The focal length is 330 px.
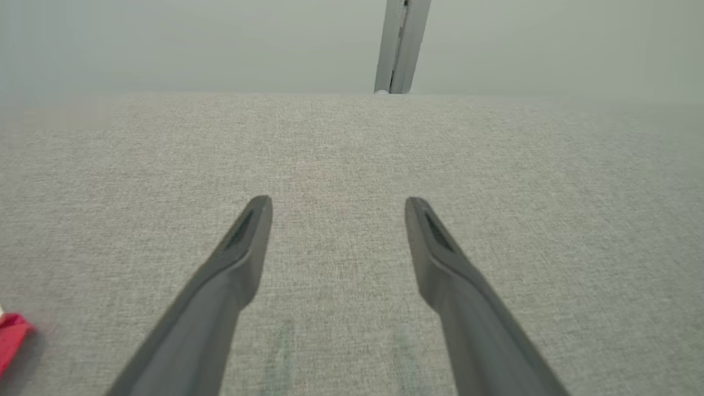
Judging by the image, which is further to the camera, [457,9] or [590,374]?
[457,9]

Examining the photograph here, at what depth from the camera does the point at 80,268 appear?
14.9 cm

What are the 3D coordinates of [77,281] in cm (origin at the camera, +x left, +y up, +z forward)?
(12.9, -4.0, 14.4)

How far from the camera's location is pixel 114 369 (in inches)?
4.78

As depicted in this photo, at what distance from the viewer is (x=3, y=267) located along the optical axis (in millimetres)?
145

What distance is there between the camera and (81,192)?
0.186 metres

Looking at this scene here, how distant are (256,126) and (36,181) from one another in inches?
5.92

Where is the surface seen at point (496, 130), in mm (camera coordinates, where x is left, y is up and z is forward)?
(-126, 59, 293)

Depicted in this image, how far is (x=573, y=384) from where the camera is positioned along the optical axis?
140 millimetres

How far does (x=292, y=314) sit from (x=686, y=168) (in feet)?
1.142

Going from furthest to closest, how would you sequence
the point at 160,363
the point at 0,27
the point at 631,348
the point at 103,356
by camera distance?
the point at 0,27 > the point at 631,348 > the point at 103,356 > the point at 160,363

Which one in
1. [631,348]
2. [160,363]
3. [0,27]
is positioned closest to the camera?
[160,363]

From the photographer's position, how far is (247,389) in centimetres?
12.4

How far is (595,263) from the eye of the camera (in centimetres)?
18.8

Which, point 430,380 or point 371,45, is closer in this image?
point 430,380

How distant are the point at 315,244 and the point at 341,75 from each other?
1.638ft

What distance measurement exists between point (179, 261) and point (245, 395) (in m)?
0.072

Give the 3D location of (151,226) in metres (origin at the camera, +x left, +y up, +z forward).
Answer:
(0.109, -0.016, 0.172)

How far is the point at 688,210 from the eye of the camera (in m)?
0.236

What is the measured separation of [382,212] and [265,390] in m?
0.111

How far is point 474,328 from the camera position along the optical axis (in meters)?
0.068

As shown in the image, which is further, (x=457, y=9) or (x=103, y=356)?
(x=457, y=9)

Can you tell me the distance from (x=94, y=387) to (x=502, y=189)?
0.787 ft
